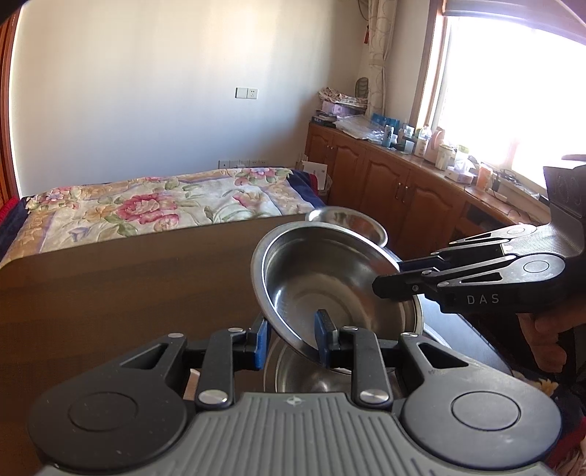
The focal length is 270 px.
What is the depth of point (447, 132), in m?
1.369
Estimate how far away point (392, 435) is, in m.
0.047
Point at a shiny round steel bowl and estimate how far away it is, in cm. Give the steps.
Position in the image: (348, 219)
Edges: (314, 209), (387, 235)
Apparent span = √((387 - 314)² + (235 - 209)²) = 77 px
Physical span ≈ 12.5 cm
Depth = focal length × physical span / apparent span = 270 × 12.5 / 77 = 43.8 cm
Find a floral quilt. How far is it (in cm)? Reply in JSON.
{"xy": [66, 217], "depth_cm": 80.8}
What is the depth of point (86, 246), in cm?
34.0
